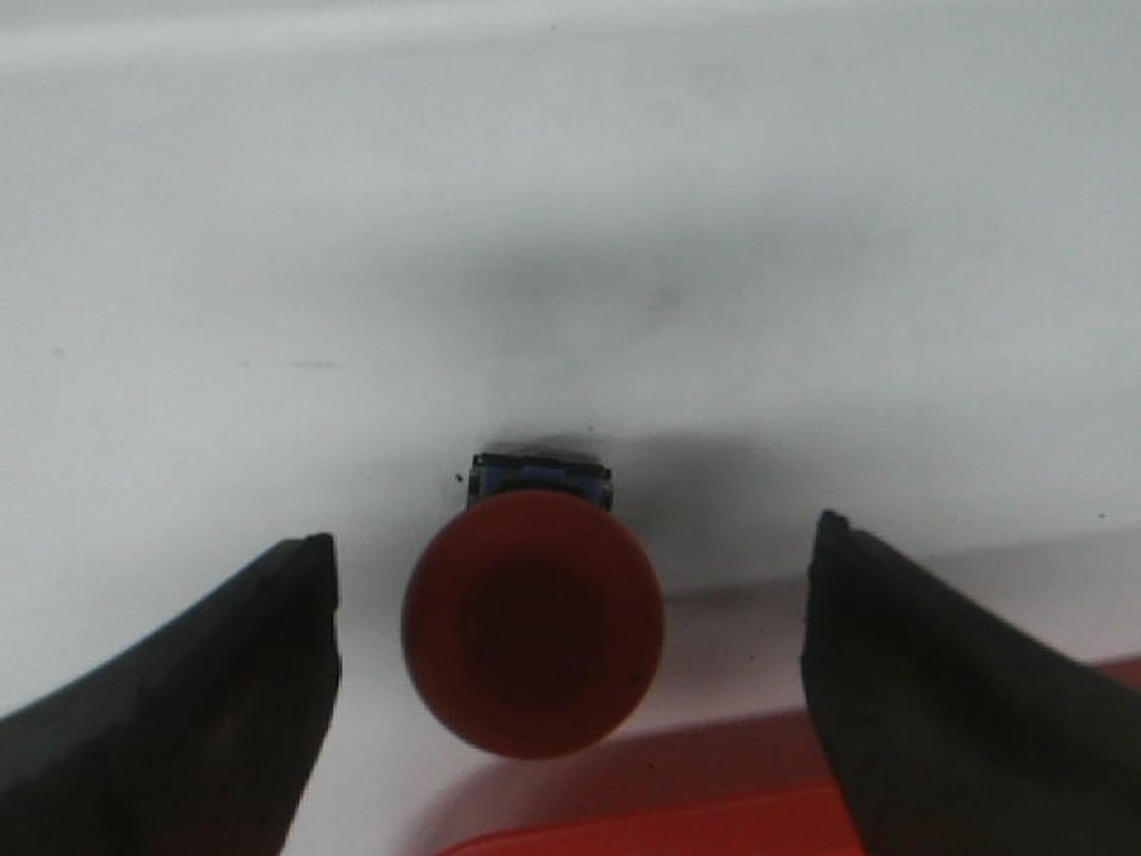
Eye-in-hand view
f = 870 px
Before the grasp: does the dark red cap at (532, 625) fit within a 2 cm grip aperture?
No
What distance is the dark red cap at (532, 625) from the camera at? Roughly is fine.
13 cm, roughly.
